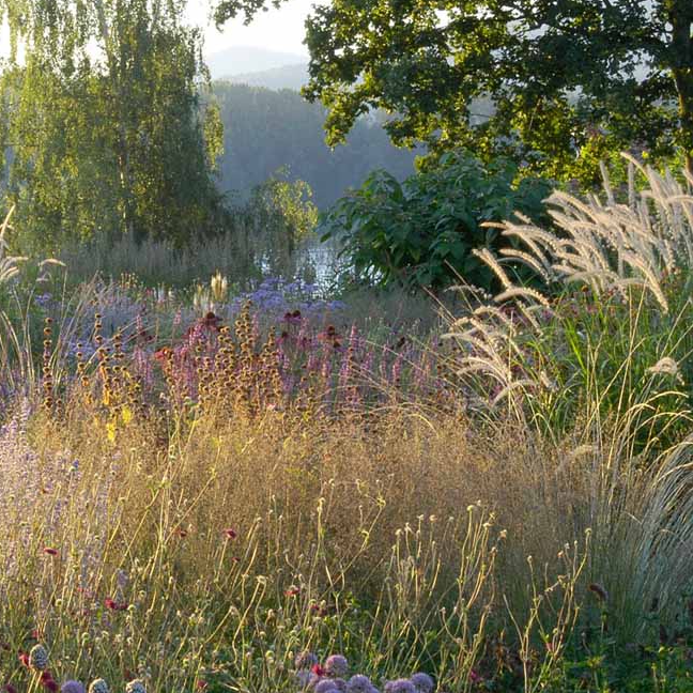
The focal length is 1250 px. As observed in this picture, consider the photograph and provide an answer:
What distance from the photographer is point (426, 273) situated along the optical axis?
11553 millimetres

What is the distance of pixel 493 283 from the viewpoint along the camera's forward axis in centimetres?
1172

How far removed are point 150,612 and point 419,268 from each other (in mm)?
8373

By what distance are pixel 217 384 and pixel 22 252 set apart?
15.6 m

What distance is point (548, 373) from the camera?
5409 mm

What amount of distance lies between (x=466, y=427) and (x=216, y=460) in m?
1.08

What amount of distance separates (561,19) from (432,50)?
1.93 metres

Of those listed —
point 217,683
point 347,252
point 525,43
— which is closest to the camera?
point 217,683

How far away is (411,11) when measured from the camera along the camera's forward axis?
18474 millimetres

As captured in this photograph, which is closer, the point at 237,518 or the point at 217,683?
the point at 217,683

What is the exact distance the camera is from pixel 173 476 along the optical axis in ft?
14.2

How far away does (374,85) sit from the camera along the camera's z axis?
61.2 ft

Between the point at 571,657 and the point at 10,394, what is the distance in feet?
13.2

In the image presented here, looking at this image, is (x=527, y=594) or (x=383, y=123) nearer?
(x=527, y=594)

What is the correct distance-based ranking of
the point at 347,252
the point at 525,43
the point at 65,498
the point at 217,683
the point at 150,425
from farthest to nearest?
the point at 525,43 → the point at 347,252 → the point at 150,425 → the point at 65,498 → the point at 217,683

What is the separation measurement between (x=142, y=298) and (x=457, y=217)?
118 inches

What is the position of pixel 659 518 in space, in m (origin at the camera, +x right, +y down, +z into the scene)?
(1.04, 0.57, 4.11)

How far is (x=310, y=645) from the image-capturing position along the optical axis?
11.2 ft

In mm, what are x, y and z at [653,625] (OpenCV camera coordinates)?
(932, 844, 3758)

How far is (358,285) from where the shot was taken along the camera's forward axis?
41.3ft

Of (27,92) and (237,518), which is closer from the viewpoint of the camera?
(237,518)

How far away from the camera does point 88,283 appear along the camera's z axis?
10.1 m

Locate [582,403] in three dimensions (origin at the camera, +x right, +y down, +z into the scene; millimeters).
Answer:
(974, 236, 5117)
